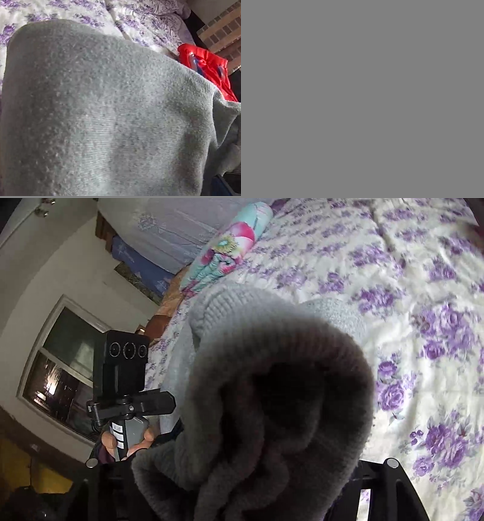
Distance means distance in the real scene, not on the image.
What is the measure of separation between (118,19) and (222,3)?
79.5cm

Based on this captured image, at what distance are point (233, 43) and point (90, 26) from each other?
777 millimetres

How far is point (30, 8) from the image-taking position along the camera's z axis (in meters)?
0.23

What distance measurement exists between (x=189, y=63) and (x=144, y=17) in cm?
26.2

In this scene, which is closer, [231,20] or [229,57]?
[231,20]

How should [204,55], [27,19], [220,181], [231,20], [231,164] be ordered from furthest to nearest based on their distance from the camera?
[231,20] > [204,55] > [27,19] > [231,164] > [220,181]

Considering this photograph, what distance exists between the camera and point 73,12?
0.978ft

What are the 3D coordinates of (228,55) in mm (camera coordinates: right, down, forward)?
(555, -249, 751)

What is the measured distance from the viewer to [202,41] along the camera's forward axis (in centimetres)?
79.8

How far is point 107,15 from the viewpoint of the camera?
0.40 m

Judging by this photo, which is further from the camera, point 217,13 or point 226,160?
point 217,13

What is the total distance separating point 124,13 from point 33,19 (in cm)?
31.5

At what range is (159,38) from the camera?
0.54 metres

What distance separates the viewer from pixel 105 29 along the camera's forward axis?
12.86 inches

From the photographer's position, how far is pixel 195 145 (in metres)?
0.10

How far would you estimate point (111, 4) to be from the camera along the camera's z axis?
45.3 centimetres

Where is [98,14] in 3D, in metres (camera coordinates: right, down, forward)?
(-0.056, -0.197, 0.363)

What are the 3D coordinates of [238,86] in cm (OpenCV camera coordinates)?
(65.9, -9.5, 80.1)

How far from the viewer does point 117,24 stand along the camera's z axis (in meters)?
0.40

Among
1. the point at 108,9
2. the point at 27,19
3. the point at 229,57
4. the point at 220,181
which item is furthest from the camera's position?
the point at 229,57

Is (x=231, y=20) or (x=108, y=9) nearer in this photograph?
(x=108, y=9)

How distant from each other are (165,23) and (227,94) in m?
0.48

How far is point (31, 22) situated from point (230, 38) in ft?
2.74
